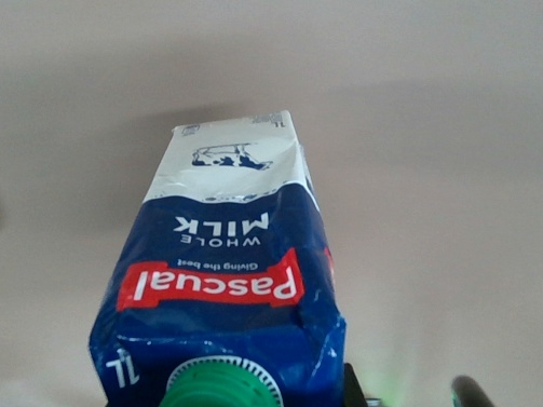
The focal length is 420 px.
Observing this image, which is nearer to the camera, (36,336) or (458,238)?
(458,238)

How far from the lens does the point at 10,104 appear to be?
41.1 cm

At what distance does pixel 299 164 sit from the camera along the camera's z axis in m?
0.196

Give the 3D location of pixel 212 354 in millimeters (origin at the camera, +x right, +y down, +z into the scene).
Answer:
(-13, 34, 91)

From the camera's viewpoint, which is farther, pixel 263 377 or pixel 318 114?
pixel 318 114

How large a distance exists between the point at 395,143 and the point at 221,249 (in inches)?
13.99

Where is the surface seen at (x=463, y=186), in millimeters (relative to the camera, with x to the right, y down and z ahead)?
(212, -19, 461)

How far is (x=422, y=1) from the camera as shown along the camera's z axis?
1.238 ft

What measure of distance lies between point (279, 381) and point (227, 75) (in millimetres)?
352

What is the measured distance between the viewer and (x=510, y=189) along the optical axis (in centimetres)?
46.4

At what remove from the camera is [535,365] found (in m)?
0.598

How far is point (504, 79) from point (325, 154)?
186 mm

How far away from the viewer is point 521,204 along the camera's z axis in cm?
47.3

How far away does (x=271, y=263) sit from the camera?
0.113 metres

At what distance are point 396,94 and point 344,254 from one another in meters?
0.192

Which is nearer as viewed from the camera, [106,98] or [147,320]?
[147,320]

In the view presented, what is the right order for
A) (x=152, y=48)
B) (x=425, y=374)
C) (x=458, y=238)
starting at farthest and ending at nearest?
(x=425, y=374) → (x=458, y=238) → (x=152, y=48)

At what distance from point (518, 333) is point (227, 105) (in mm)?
498

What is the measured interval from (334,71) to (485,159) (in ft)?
0.626

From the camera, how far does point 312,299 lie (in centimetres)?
9.9

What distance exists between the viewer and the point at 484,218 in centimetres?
48.1

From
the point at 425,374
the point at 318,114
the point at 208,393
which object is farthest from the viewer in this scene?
the point at 425,374

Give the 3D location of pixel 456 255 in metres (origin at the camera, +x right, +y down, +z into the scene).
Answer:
(0.224, 0.063, 0.504)
